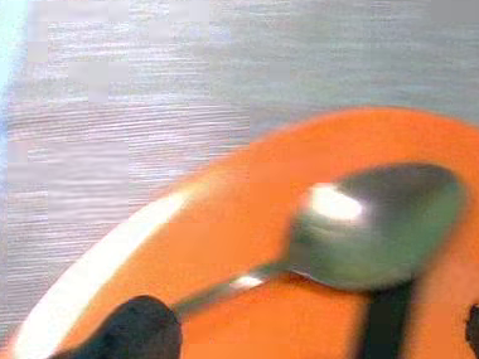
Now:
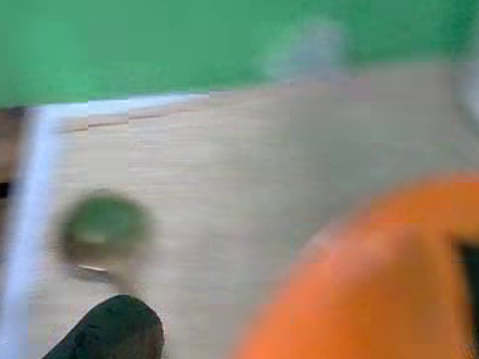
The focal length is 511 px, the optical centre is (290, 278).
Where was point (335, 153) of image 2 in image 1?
[365, 57]
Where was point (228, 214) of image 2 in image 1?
[236, 116]
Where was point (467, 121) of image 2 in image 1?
out of view
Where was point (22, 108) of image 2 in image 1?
out of view
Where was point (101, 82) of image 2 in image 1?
out of view
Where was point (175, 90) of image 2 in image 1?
out of view
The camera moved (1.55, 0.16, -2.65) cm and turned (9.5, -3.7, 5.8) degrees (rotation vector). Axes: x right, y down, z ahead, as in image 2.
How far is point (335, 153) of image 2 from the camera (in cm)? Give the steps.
In image 1: (365, 57)
Lens distortion: small
Without the rotation = (365, 57) rotated by (-9.5, 3.7, -5.8) degrees = (376, 142)
Disparity in x = 376 - 335 = 41 px
Pixels from centre = 376 - 290 = 86 px
Depth = (focal length · move right - pixels from centre · move ahead) / disparity = (511 · 1.55 - 86 · (-2.65)) / 41 = (792.05 - (-227.9)) / 41 = 1019.95 / 41 = 24.9 cm
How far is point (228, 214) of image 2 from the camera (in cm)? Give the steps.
In image 1: (236, 116)
Lens distortion: small
Without the rotation = (236, 116) rotated by (-9.5, 3.7, -5.8) degrees = (259, 210)
Disparity in x = 259 - 228 = 31 px
Pixels from centre = 259 - 290 = -31 px
Depth = (focal length · move right - pixels from centre · move ahead) / disparity = (511 · 1.55 - (-31) · (-2.65)) / 31 = (792.05 - 82.15) / 31 = 709.9 / 31 = 22.9 cm
